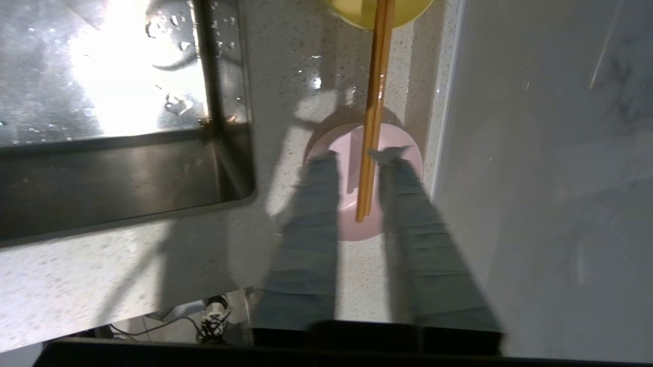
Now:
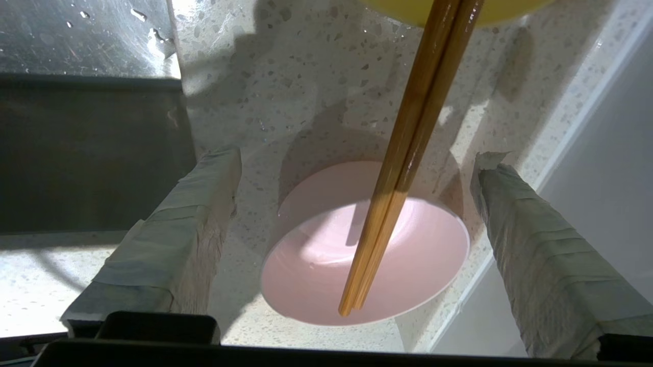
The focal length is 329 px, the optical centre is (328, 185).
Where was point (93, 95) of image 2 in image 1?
[126, 148]
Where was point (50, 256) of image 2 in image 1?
[147, 228]
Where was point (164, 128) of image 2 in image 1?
[189, 160]
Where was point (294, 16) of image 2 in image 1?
[305, 44]
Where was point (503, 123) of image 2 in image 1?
[418, 88]
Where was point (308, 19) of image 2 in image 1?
[312, 45]
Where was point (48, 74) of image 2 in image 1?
[90, 138]
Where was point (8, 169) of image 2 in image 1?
[84, 196]
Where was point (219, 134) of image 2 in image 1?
[267, 116]
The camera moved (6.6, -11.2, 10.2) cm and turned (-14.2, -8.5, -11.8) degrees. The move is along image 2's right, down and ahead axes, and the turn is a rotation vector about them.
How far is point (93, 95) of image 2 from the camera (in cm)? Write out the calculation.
Same point in image 1: (126, 148)
Lens distortion: small
Without the rotation = (126, 148) rotated by (14.2, 8.5, 11.8) degrees = (196, 31)
Shift in x = 196 − 93 = 103 px
Pixels from centre = 196 − 328 = -132 px
Depth = (focal length × move right − pixels from centre × move ahead) ÷ shift = (329 × 6.6 − (-132) × 10.2) ÷ 103 = (2171.4 − (-1346.4)) ÷ 103 = 3517.8 ÷ 103 = 34.2 cm
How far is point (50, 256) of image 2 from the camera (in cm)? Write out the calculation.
Same point in image 1: (147, 228)
Lens distortion: small
Without the rotation = (147, 228) rotated by (14.2, 8.5, 11.8) degrees = (208, 115)
Shift in x = 208 − 50 = 158 px
Pixels from centre = 208 − 328 = -120 px
Depth = (focal length × move right − pixels from centre × move ahead) ÷ shift = (329 × 6.6 − (-120) × 10.2) ÷ 158 = (2171.4 − (-1224)) ÷ 158 = 3395.4 ÷ 158 = 21.5 cm
